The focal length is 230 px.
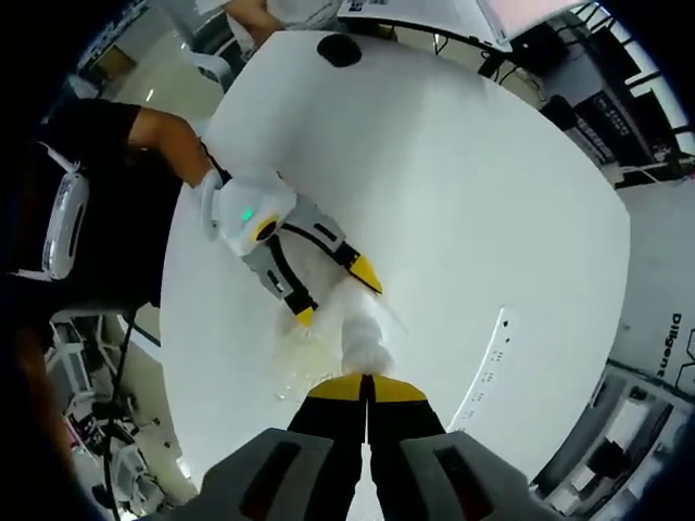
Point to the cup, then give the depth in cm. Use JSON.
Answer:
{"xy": [289, 353], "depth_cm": 29.5}

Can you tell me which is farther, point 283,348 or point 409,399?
point 283,348

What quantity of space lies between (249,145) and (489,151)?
36.4 centimetres

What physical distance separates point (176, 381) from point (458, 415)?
51.4 cm

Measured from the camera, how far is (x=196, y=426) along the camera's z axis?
0.984 ft

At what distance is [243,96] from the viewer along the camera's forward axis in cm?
26.0

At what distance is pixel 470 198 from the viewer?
28.7cm

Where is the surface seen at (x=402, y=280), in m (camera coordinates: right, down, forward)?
(0.057, 0.013, 0.290)

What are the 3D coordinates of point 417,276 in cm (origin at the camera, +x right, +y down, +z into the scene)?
(7.7, 0.8, 29.1)

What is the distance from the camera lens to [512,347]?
311mm

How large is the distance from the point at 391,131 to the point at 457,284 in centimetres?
23.2

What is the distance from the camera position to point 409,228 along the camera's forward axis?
0.937ft

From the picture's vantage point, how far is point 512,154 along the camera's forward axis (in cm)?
28.6

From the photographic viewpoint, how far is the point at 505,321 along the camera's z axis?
306mm

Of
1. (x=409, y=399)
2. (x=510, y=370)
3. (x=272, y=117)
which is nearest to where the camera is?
(x=409, y=399)

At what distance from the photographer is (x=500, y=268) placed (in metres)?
0.298

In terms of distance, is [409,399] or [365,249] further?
[365,249]

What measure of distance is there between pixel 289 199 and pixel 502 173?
0.320 m
